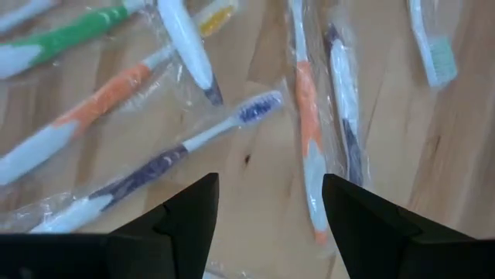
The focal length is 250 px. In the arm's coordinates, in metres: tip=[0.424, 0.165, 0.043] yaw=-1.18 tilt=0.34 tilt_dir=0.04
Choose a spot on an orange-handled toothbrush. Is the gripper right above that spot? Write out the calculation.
Orange-handled toothbrush: at (308, 124)
Spot straight below the gripper: (253, 166)
Gap right in the picture: about 0.036 m
Gap up in the picture: about 0.027 m
Picture right, in the arm's axes = (cos(yaw), sin(yaw)) = (cos(-1.18), sin(-1.18)) = (0.381, -0.925)
Picture up, in the arm's axes = (-sin(yaw), cos(yaw)) = (0.925, 0.381)
Move = gap right * picture right + gap up * picture up = 0.036 * (0.381, -0.925) + 0.027 * (0.925, 0.381) = (0.039, -0.023) m
New position = tip + move = (0.424, 0.165) + (0.039, -0.023) = (0.463, 0.142) m
Length of the move = sqrt(0.039^2 + (-0.023)^2) = 0.045 m
Lined up (within 0.02 m)? 0.045 >= 0.02, so no
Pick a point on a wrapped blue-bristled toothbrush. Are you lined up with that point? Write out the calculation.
Wrapped blue-bristled toothbrush: at (154, 160)
Spot straight below the gripper: (253, 166)
Gap right in the picture: about -0.062 m
Gap up in the picture: about 0.005 m
Picture right, in the arm's axes = (cos(yaw), sin(yaw)) = (cos(-1.18), sin(-1.18)) = (0.381, -0.925)
Picture up, in the arm's axes = (-sin(yaw), cos(yaw)) = (0.925, 0.381)
Move = gap right * picture right + gap up * picture up = -0.062 * (0.381, -0.925) + 0.005 * (0.925, 0.381) = (-0.019, 0.059) m
New position = tip + move = (0.424, 0.165) + (-0.019, 0.059) = (0.405, 0.224) m
Length of the move = sqrt((-0.019)^2 + 0.059^2) = 0.062 m
Lined up (within 0.02 m)? 0.062 >= 0.02, so no
